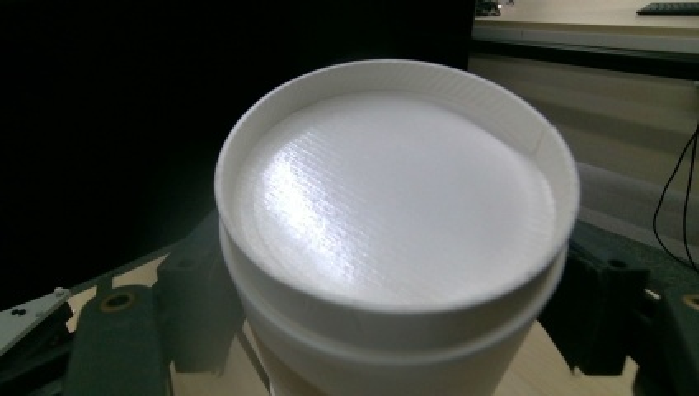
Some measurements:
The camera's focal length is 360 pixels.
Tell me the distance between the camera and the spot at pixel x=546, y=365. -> 346 mm
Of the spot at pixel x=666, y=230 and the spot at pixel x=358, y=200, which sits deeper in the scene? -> the spot at pixel x=666, y=230
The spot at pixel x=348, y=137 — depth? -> 85 mm
